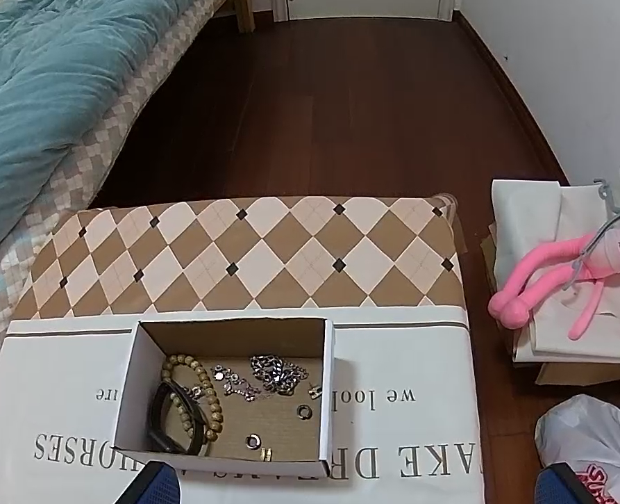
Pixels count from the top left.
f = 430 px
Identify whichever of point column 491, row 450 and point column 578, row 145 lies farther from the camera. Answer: point column 578, row 145
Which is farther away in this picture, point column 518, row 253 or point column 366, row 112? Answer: point column 366, row 112
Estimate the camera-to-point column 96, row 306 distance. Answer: about 472 millimeters
